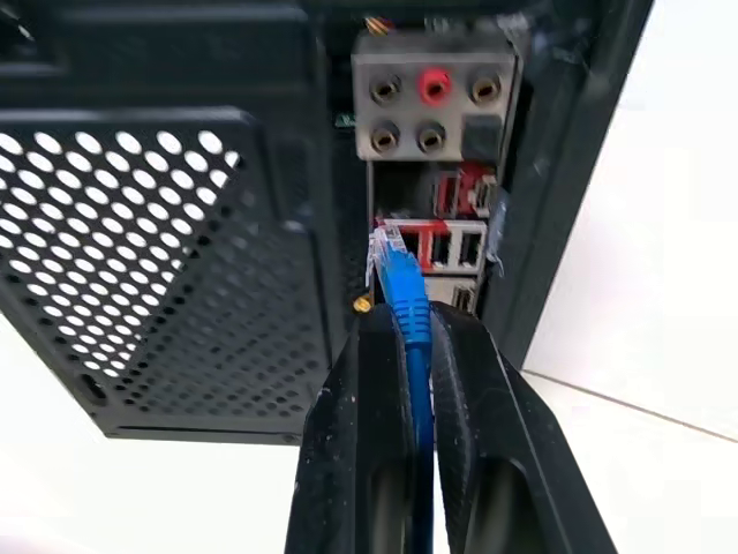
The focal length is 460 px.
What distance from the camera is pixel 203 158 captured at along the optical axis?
0.394ft

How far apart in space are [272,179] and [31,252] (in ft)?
0.277

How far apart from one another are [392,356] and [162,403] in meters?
0.159

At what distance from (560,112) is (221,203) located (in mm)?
93

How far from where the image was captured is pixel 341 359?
2.90 inches

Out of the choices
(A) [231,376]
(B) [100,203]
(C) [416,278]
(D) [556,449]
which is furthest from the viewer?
(A) [231,376]

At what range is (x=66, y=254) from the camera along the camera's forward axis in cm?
14.2

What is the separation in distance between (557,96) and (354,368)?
0.082 m

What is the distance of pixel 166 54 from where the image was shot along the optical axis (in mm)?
103

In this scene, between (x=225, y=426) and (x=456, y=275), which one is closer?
(x=456, y=275)

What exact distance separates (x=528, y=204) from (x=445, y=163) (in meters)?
0.027

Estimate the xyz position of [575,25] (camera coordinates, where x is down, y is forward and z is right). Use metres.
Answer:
(-0.054, 0.097, 0.046)

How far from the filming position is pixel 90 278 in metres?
0.148

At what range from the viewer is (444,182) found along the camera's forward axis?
12.5cm

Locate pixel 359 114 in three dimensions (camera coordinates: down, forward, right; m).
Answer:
(-0.039, 0.110, -0.001)

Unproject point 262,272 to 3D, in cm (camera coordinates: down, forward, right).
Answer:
(-0.1, 14.8, -3.3)

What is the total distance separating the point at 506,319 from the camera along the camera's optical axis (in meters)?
0.155

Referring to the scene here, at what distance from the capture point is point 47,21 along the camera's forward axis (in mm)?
99

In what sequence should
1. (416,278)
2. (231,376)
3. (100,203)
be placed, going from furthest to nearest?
(231,376)
(100,203)
(416,278)

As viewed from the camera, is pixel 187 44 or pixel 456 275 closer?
pixel 187 44

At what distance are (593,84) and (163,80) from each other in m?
0.100

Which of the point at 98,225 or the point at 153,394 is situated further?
the point at 153,394

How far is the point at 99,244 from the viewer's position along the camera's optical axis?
0.460ft
